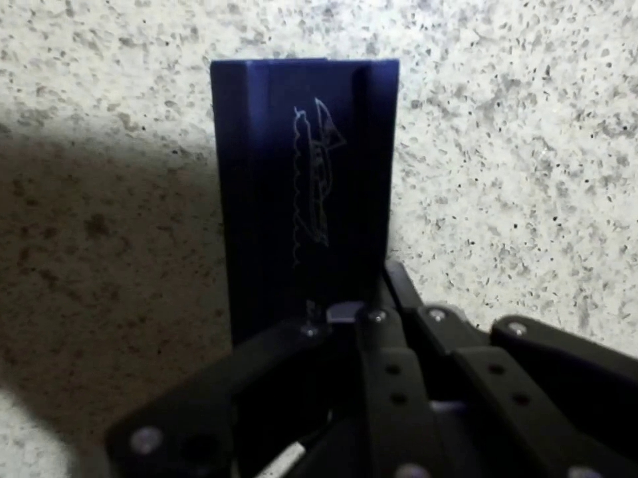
Operator: What's the camera's distance to point (396, 195)?
Robot: 27.9cm
Operator: How far does the camera sit from point (510, 100)?
Robot: 26.8cm
Operator: Does point (457, 342) sit beyond the 8cm mark from the camera?
Robot: yes
Operator: Which is closer to where the photo was taken from, point (59, 296) or point (560, 425)?
Robot: point (560, 425)
Operator: Which has the larger distance to the camera, point (50, 137) or point (35, 445)?
Robot: point (35, 445)
Operator: Report the point-to-point distance between point (510, 100) and point (560, 425).
Robot: 22.2cm
